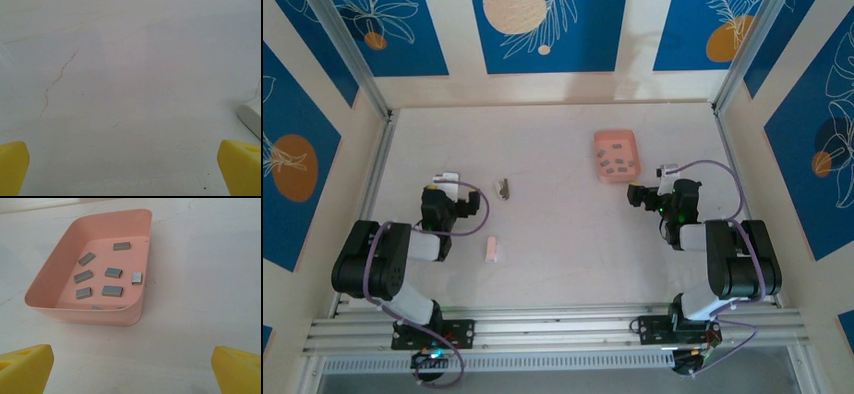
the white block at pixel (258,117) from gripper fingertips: 11.5 cm
